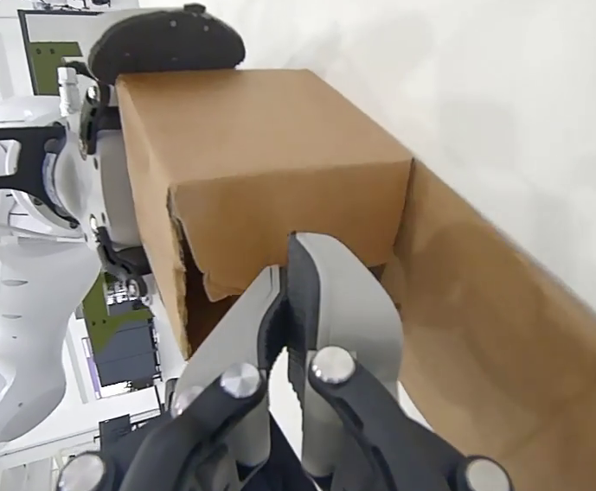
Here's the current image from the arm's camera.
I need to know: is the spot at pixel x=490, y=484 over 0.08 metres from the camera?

no

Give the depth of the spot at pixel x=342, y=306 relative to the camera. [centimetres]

9.3

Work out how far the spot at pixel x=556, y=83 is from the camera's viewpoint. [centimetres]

8.8

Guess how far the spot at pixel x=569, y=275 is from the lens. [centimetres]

9.3

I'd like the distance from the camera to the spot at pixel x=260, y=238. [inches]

4.9

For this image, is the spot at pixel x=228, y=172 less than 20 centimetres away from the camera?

yes

